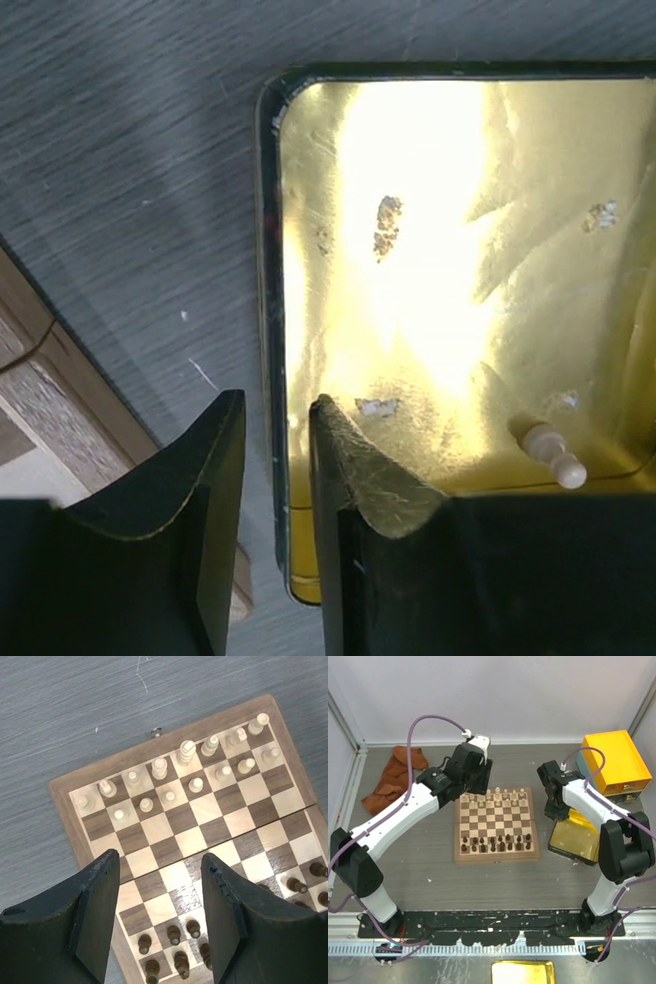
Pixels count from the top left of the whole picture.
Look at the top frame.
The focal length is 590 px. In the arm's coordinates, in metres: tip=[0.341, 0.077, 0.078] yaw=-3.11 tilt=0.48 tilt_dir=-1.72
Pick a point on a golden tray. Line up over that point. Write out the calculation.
Golden tray: pixel (477, 218)
Where the gripper would land: (260, 323)
Gap right in the image ≈ 0.076 m
Gap up in the image ≈ 0.033 m
Image right, in the arm's axes = (cos(yaw), sin(yaw)) = (cos(-3.11), sin(-3.11)) = (-1.000, -0.032)
Image up, in the arm's axes = (-sin(yaw), cos(yaw)) = (0.032, -1.000)
Move = gap right · image right + gap up · image up = 0.076 · (-1.000, -0.032) + 0.033 · (0.032, -1.000) = (-0.075, -0.035) m
New position = tip + move = (0.341, 0.077) + (-0.075, -0.035) = (0.266, 0.042) m
Length of the move = √((-0.075)² + (-0.035)²) = 0.083 m
Lined up already (within 0.02 m)? 0.083 ≥ 0.02, so no
